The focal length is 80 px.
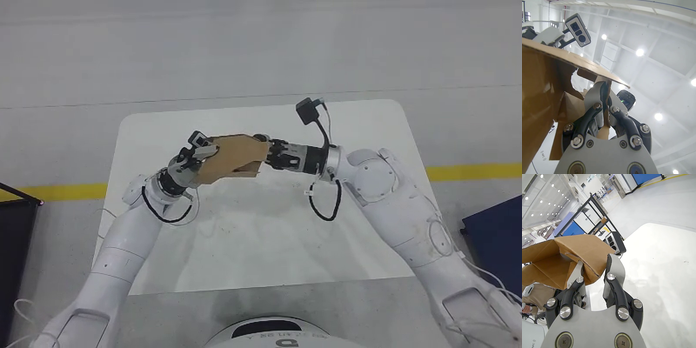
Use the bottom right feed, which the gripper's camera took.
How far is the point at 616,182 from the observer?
3.326 meters

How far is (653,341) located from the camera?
22.8cm

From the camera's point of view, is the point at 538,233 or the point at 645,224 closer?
the point at 645,224

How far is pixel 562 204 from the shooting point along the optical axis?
188.72 inches

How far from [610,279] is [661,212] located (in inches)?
75.61

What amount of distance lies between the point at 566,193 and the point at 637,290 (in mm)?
6884

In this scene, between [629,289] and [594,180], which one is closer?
[629,289]

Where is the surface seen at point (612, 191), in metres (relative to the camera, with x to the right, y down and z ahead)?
(0.180, -3.808, 4.165)

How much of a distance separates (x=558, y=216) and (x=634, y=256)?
6532 millimetres

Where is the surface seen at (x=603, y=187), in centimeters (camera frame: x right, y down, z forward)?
(-31.3, -411.9, 415.7)

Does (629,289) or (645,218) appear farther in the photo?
(645,218)

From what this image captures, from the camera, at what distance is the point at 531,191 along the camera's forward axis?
3.039 m

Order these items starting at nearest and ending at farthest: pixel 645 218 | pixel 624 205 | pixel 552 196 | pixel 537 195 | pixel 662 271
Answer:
pixel 662 271, pixel 645 218, pixel 624 205, pixel 537 195, pixel 552 196

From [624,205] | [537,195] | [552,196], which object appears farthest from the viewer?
[552,196]

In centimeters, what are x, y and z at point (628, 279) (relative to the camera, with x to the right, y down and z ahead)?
(9.1, 9.1, 40.3)

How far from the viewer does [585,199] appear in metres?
4.305

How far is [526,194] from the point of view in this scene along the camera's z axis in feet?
9.784

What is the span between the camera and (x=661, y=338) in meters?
0.222

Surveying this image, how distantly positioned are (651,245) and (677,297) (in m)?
0.256

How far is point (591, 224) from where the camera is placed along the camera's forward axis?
3.736 m

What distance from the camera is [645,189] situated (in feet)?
8.829

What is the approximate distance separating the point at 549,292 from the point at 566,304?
1049mm

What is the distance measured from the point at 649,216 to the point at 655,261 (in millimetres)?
1662
